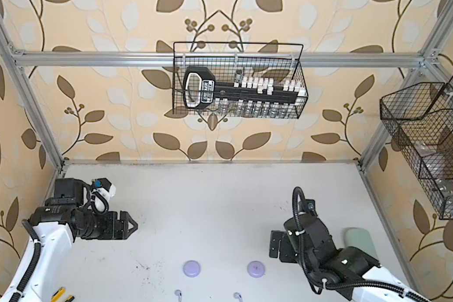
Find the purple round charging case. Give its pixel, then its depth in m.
(191, 268), 0.941 m
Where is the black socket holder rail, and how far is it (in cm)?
(202, 89), 84.9 cm
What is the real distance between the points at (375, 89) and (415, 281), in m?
0.603
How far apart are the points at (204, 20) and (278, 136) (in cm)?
48.8
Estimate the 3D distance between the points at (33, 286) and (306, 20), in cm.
90.0
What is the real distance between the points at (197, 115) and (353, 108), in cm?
52.2
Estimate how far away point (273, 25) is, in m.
0.873
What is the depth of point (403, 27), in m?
0.875
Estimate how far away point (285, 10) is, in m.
0.846
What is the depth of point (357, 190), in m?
1.153
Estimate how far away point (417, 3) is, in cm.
82.8
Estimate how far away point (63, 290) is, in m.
0.902
